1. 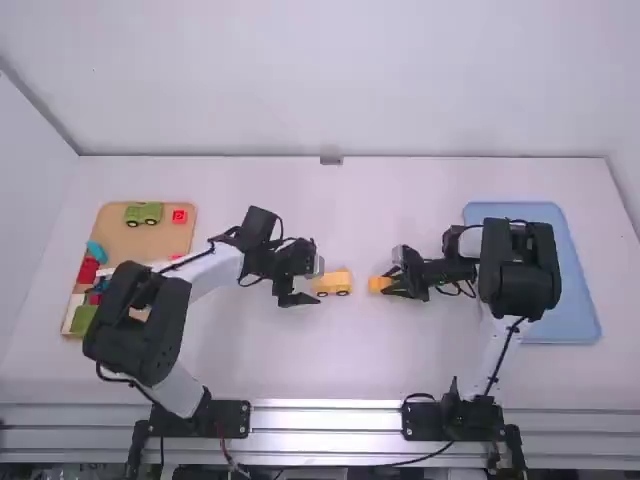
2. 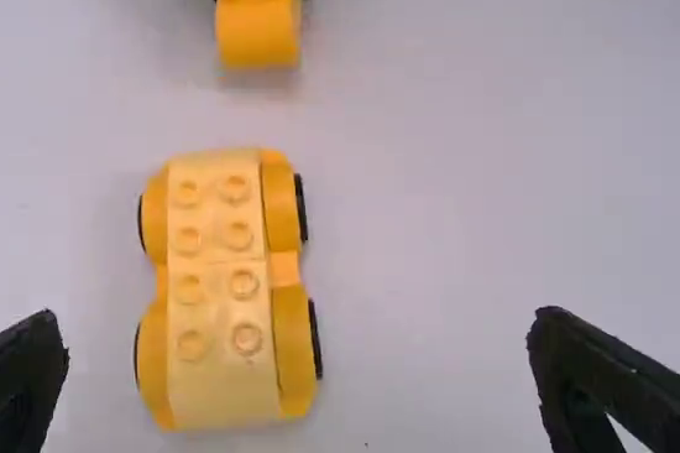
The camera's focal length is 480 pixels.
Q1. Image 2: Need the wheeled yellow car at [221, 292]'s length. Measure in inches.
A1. about 3.5 inches

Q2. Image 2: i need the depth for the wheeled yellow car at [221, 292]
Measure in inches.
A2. about 5.9 inches

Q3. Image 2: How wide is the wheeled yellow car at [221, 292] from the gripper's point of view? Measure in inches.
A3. about 1.9 inches

